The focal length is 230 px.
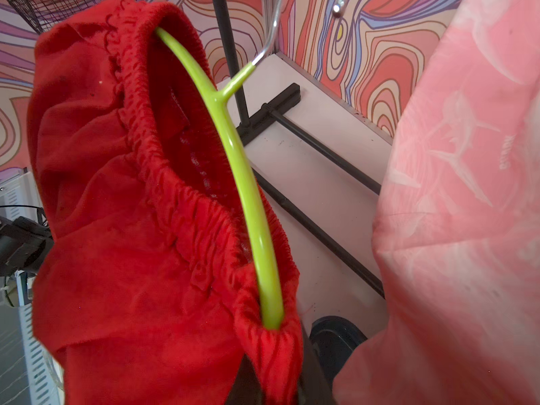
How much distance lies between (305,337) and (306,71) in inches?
31.30

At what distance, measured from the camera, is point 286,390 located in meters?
0.060

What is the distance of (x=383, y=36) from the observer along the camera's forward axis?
49.4 centimetres

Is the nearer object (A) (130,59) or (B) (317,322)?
(A) (130,59)

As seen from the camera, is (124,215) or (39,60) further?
(39,60)

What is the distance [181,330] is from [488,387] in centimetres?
14.1

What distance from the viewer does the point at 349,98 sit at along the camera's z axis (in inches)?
25.70

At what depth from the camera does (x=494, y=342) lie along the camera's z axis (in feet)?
0.265

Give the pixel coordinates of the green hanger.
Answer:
(239, 167)

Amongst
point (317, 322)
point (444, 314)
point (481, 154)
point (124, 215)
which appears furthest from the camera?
point (317, 322)

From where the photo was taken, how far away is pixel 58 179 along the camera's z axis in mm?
143

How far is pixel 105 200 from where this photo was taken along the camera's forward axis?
129mm

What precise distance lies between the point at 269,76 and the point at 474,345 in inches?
30.21

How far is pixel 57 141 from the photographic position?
0.146 meters

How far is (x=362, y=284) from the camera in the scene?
0.420 metres

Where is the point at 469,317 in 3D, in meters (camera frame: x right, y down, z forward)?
(0.081, 0.044, 0.090)

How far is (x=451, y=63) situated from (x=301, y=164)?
0.381 m

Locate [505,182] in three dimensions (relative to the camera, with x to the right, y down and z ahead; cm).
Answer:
(16.2, -1.3, 15.1)
